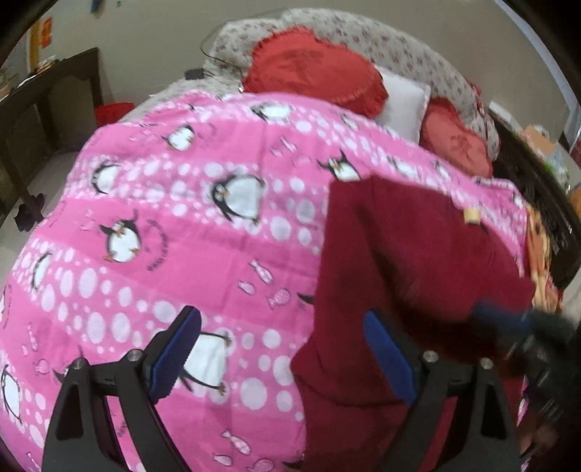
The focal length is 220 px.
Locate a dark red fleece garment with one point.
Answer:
(418, 276)

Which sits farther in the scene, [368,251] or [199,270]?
[199,270]

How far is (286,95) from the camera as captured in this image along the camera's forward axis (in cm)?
29.0

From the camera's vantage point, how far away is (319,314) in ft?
0.48

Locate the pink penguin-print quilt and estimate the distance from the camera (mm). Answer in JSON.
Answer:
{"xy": [189, 232], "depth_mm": 181}

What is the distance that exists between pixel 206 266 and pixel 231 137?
13.9 centimetres

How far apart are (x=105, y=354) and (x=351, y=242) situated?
0.669 feet

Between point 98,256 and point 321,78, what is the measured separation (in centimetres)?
60.9

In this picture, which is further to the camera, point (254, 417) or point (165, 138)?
point (165, 138)

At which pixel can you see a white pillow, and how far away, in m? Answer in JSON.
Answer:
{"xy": [403, 102], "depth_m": 0.510}

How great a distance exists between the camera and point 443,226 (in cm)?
18.8

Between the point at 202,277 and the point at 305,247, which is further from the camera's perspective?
the point at 305,247

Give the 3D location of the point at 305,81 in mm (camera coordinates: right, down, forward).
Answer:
(66, -438, 464)

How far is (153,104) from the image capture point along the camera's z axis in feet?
1.43

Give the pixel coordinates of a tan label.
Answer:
(472, 217)

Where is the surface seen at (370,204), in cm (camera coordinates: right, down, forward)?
(8.1, -3.9, 18.6)

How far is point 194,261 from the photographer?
171 millimetres

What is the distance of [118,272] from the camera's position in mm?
144

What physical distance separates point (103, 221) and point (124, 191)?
42 millimetres

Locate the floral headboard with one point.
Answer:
[381,40]

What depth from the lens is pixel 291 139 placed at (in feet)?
0.73

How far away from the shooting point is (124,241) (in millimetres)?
158
